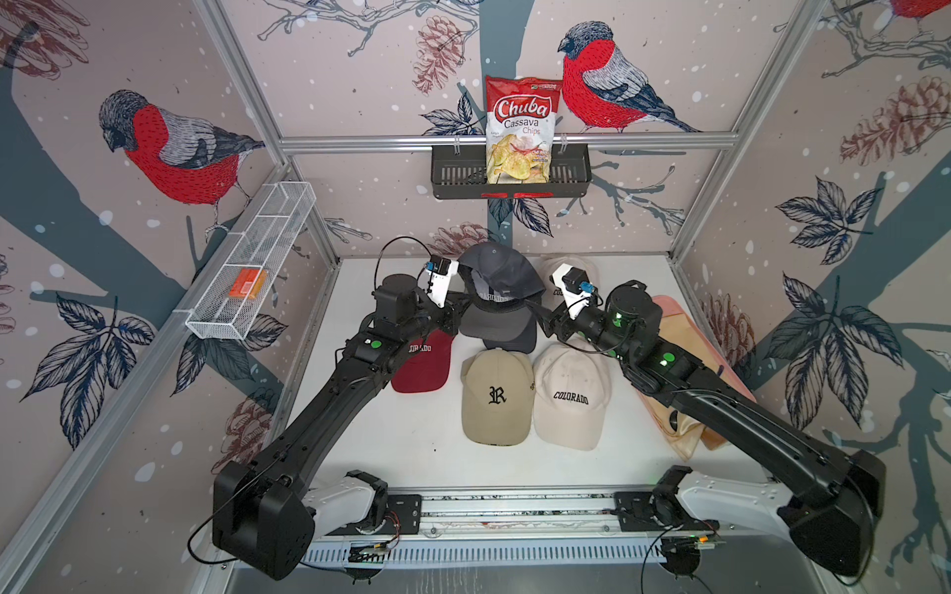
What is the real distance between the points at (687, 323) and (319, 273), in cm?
117.8
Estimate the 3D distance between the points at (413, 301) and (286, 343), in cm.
62.9
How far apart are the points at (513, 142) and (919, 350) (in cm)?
82.5
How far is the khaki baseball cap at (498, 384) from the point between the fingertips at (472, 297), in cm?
24.4
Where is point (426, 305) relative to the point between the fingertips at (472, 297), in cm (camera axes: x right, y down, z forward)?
-8.2, 1.1, -9.0
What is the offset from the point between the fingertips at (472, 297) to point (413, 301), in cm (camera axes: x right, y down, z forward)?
-9.1, 0.0, -16.6
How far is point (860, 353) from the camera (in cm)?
66.3
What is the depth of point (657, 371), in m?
0.512
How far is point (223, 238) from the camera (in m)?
0.768
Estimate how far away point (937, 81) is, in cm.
54.2
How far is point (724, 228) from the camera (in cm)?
104.3
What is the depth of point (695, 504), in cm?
61.5
